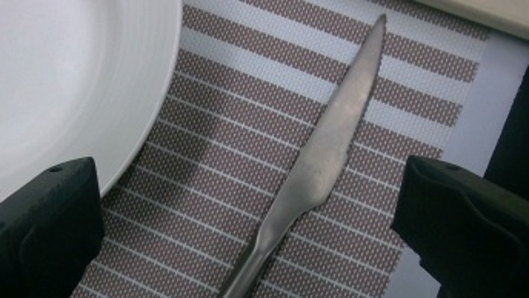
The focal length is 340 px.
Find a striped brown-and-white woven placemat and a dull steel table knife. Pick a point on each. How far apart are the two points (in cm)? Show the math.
Striped brown-and-white woven placemat: pixel (208, 231), depth ≈ 16.2 cm
Dull steel table knife: pixel (308, 177), depth ≈ 15.6 cm
Offset in the image plane ≈ 5.4 cm
Depth offset = 16.2 − 15.6 = 0.6 cm
Straight-line distance = √(offset in the image plane² + depth offset²) = √(5.4² + 0.6²) = 5.4 cm
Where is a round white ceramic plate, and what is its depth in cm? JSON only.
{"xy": [16, 85], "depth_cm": 17.2}
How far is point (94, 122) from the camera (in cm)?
15.4
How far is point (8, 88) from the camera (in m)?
0.17
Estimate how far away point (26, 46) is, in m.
0.17
